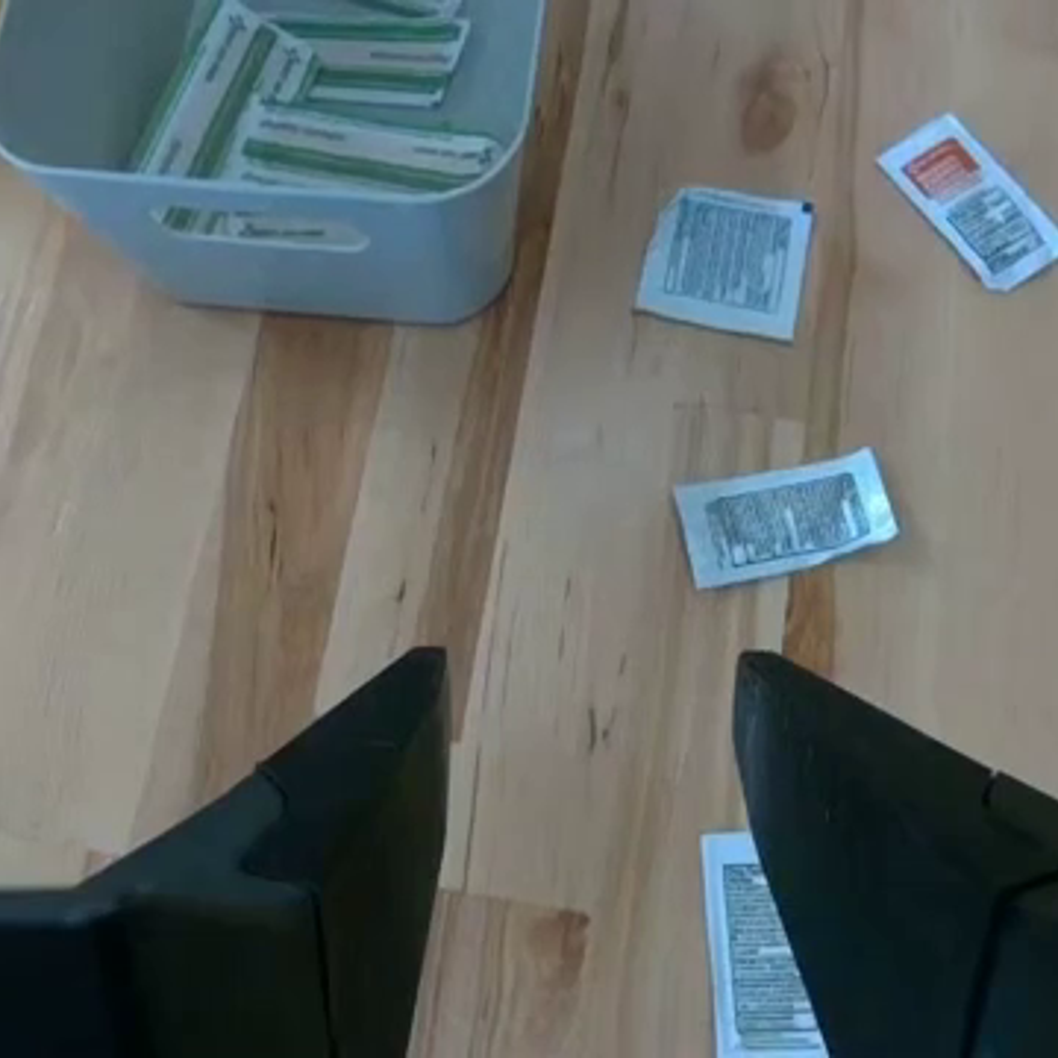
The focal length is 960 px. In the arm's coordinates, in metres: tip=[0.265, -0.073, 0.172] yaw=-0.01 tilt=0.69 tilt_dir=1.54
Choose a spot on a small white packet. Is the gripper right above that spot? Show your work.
Small white packet: at (944, 171)
Going straight down, the gripper lands at: (551, 800)
Error right in the picture: about 0.132 m
Error up in the picture: about 0.198 m
Picture right, in the arm's axes = (cos(yaw), sin(yaw)) = (cos(-0.01), sin(-0.01)) = (1.000, -0.010)
Picture up, in the arm's axes = (-sin(yaw), cos(yaw)) = (0.010, 1.000)
Move = error right * picture right + error up * picture up = 0.132 * (1.000, -0.010) + 0.198 * (0.010, 1.000) = (0.134, 0.197) m
Target = tip + move = (0.265, -0.073) + (0.134, 0.197) = (0.399, 0.124) m
Length of the move = sqrt(0.134^2 + 0.197^2) = 0.238 m
Lined up (within 0.02 m)? 0.238 >= 0.02, so no
